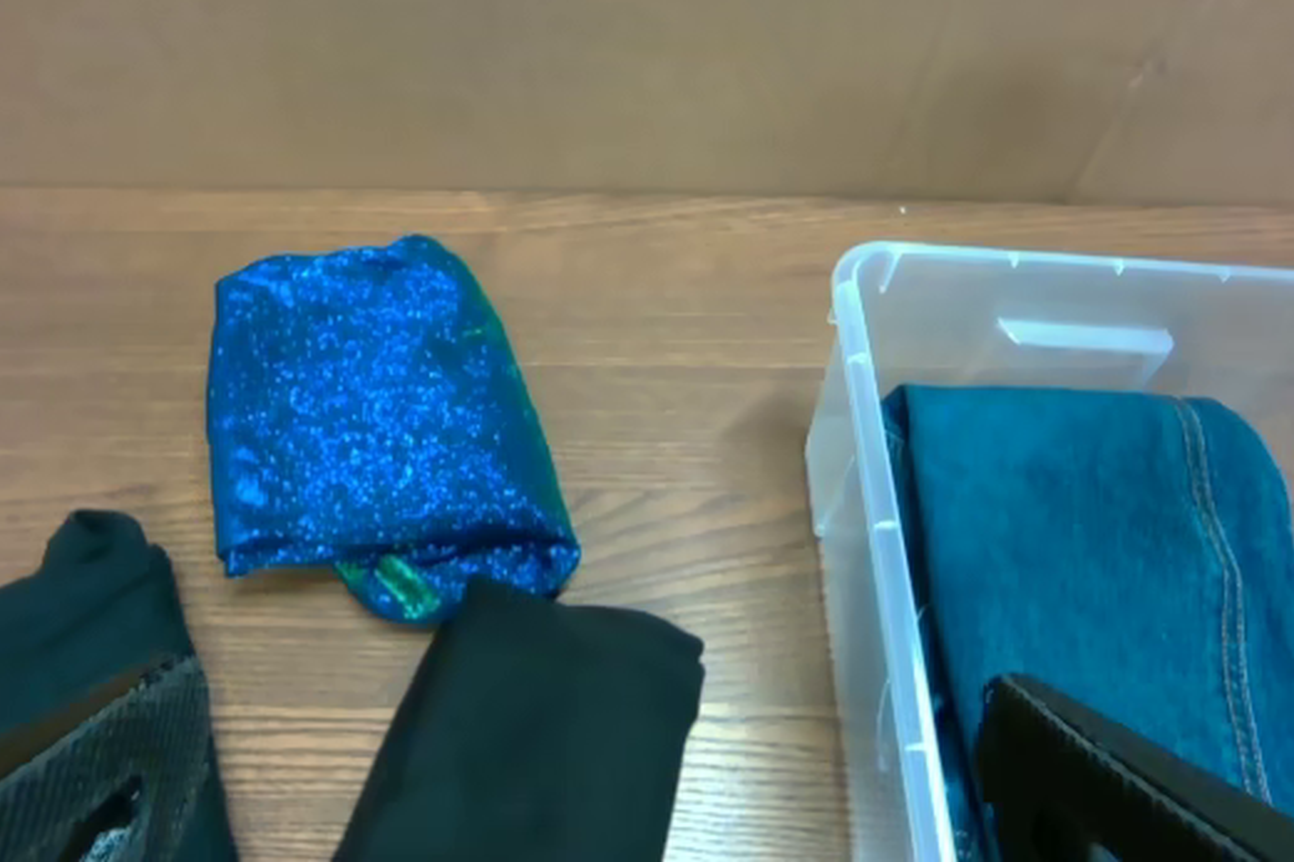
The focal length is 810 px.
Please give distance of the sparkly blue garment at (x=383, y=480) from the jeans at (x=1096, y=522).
about 0.335 m
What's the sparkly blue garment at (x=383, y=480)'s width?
about 0.165 m
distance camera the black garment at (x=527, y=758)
about 0.331 m
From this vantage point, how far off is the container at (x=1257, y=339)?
about 0.400 m
